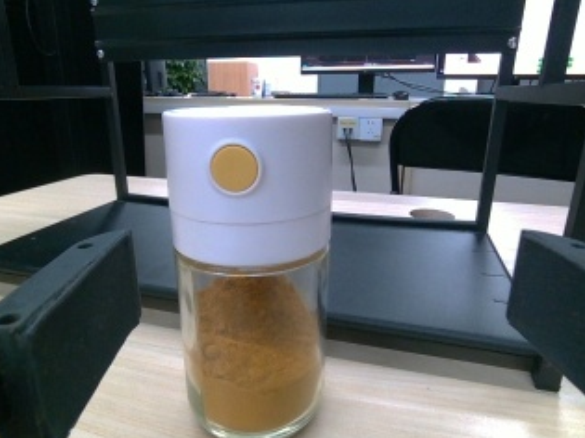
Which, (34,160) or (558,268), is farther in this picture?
(34,160)

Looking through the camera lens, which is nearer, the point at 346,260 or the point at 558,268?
the point at 558,268

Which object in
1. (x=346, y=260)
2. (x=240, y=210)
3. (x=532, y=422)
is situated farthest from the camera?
(x=346, y=260)

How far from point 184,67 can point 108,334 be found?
3.964 meters

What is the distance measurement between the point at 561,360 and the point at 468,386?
0.533ft

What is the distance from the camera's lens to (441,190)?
158.6cm

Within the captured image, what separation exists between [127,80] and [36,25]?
338mm

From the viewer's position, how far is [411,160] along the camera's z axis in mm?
1049

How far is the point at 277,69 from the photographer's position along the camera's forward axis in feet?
11.283

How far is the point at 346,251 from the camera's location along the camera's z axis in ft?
1.194

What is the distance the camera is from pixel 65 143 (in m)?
1.491

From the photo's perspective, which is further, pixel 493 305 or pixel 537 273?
pixel 493 305

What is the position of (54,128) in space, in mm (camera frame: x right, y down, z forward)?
(-879, -333, 1471)

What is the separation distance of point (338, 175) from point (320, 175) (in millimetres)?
1562

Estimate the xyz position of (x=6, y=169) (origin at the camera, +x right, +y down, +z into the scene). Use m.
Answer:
(-0.959, -0.165, 1.330)

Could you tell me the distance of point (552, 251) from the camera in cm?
8.8

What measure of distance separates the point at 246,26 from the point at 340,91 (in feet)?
5.732

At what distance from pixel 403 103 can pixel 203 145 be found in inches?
60.68

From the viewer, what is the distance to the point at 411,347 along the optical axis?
0.262 m

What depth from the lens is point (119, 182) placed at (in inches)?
22.40

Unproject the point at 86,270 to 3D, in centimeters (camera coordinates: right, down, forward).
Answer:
(-3.9, 1.0, 7.6)

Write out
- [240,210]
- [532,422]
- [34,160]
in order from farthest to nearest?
1. [34,160]
2. [532,422]
3. [240,210]

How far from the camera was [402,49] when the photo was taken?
0.330 meters
